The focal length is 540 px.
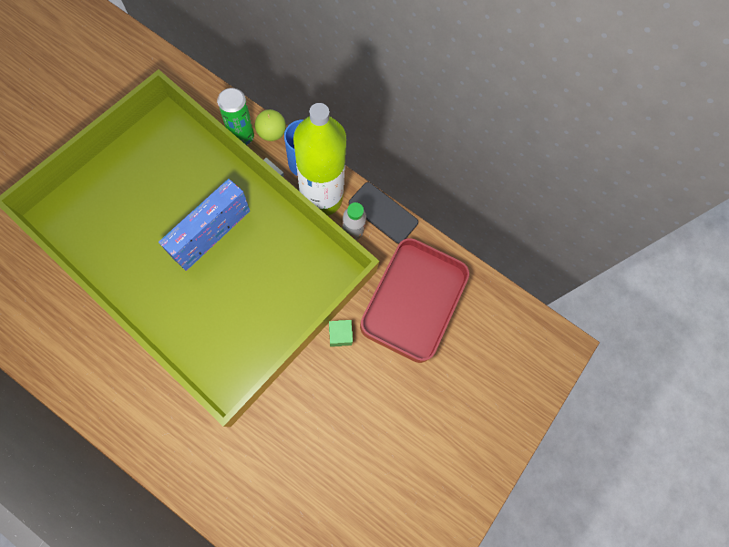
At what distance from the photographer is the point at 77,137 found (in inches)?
41.04

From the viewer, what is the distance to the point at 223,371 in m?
1.005

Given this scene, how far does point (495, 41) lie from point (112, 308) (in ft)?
2.837

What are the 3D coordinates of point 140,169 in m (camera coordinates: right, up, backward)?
(-0.460, 0.214, -1.110)

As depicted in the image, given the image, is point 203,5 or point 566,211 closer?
point 566,211

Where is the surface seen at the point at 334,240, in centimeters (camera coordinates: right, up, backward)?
(-5.9, 6.7, -108.0)

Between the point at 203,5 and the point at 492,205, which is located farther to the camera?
the point at 203,5

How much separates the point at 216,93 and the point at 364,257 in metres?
0.508

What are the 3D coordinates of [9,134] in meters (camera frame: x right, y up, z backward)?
(-0.734, 0.287, -1.116)

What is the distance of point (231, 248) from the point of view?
3.523ft

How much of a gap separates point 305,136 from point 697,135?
664 millimetres

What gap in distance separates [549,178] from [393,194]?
68.6cm

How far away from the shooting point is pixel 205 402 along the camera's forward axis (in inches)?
36.15

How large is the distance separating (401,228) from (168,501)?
2.178 feet

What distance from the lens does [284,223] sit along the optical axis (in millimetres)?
1096

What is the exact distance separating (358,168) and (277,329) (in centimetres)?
95.8

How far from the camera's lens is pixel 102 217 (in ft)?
3.526

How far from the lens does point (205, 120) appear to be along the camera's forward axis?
109.7cm

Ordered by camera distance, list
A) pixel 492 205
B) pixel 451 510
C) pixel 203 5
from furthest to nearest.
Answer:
pixel 203 5
pixel 492 205
pixel 451 510

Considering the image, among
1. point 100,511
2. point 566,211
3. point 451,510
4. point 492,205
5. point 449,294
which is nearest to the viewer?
point 100,511

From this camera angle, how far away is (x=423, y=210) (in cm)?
180.6

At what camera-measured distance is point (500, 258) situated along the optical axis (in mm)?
1739

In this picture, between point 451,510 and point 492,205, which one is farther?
point 492,205
